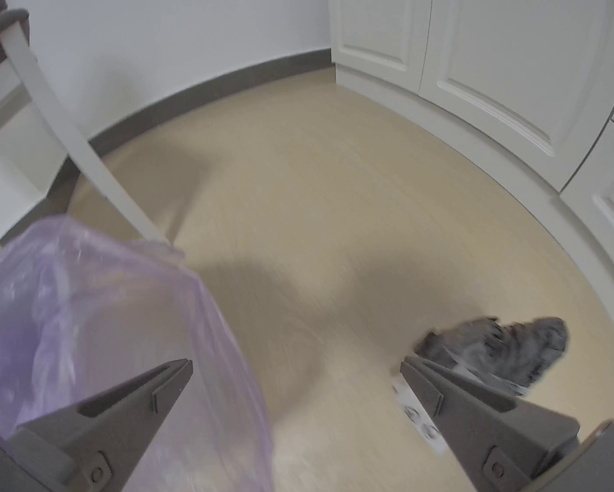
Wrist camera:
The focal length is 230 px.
Along the viewing direction, how far away is pixel (x=310, y=349)? Measure in centimeters. 28.3 cm or so.
What distance separates pixel (x=148, y=425) from the camera? Measure in centimeters. 5.3 cm from the camera.
Pixel (x=286, y=292) and pixel (x=352, y=108): which of them is farther from the lens? Pixel (x=352, y=108) is deeper.
how far away is pixel (x=212, y=343) from the camera in this shot
Measure in centimeters. Depth: 29.5 cm.
How far from pixel (x=286, y=292) is pixel (x=342, y=326)? Measure in centimeters. Around 9.6 cm, point to point.
Say how far pixel (x=212, y=343) is from pixel (x=352, y=108). Measure in centimeters. About 71.7 cm, straight-line.
Along the viewing direction, how far away is pixel (x=342, y=326)? Measure in centimeters. 29.7 cm from the camera.
